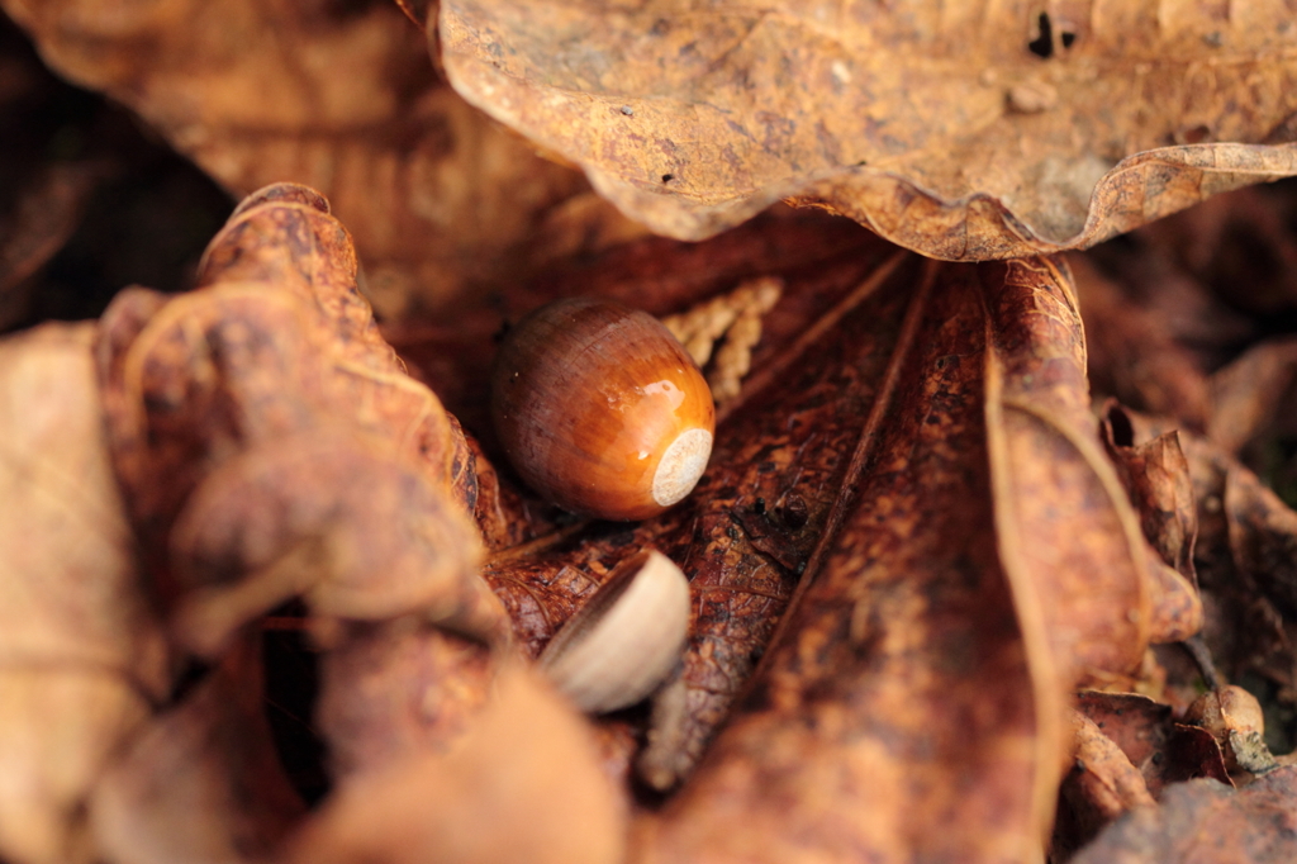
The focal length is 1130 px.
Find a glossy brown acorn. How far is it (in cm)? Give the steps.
Position in the image: (601, 409)
Edges: (516, 328), (689, 492)
Span in pixels = √((689 - 516)² + (492 - 328)²) = 238 px
True span ≈ 1.9 cm
Distance from the camera = focal length · true span / span in pixels = 1130 · 1.9 / 238 = 9.0 cm
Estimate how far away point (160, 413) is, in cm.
6.8
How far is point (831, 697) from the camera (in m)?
0.071
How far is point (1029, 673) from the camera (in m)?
0.065
